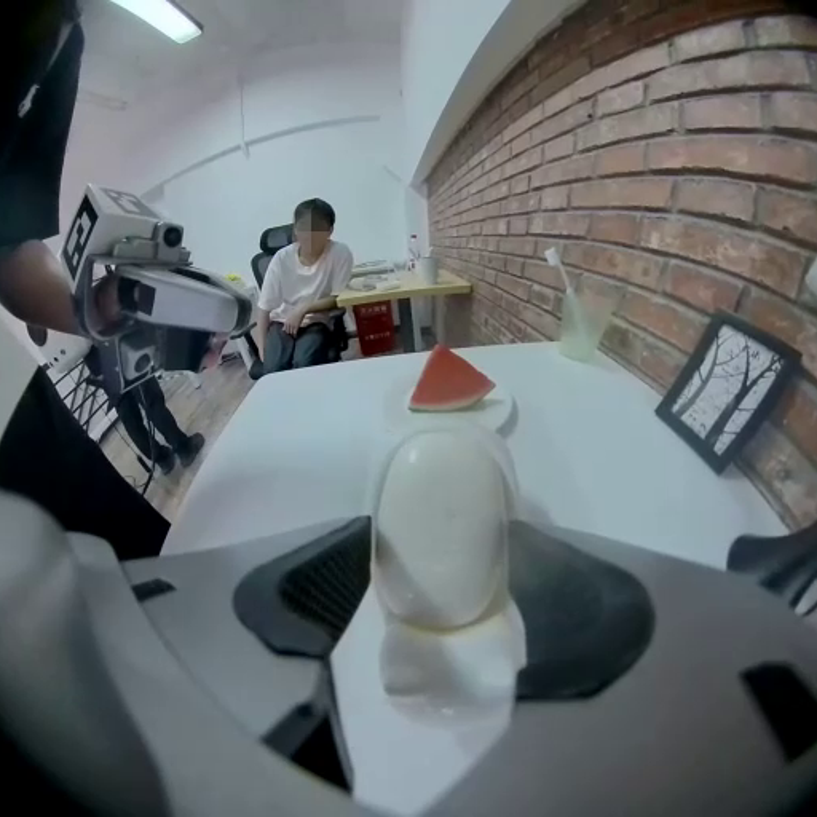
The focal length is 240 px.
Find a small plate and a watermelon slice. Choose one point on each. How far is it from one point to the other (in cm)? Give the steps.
Small plate: pixel (501, 412), depth: about 25.5 cm
Watermelon slice: pixel (453, 378), depth: about 23.9 cm
Difference across the image: about 6.2 cm
Depth difference = 25.5 - 23.9 = 1.6 cm
Straight-line distance = sqrt(difference across the image^2 + depth difference^2) = sqrt(6.2^2 + 1.6^2) = 6.4 cm
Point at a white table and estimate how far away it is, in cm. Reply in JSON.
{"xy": [629, 453], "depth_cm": 20.7}
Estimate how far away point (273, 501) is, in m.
0.173
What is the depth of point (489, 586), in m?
0.088
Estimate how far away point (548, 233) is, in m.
0.460
